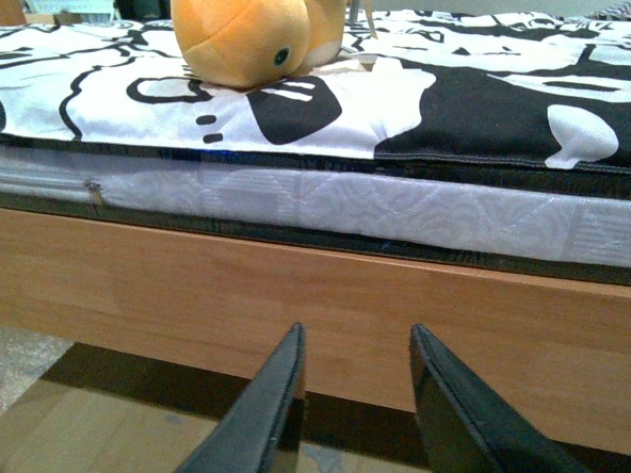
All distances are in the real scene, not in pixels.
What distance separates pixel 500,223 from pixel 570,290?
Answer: 71 mm
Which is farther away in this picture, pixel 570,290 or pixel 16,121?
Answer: pixel 16,121
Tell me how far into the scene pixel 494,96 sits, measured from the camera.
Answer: 312 mm
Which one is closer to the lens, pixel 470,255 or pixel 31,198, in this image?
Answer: pixel 470,255
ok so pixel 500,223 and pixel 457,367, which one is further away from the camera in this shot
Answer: pixel 500,223
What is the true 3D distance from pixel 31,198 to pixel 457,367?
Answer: 436 mm
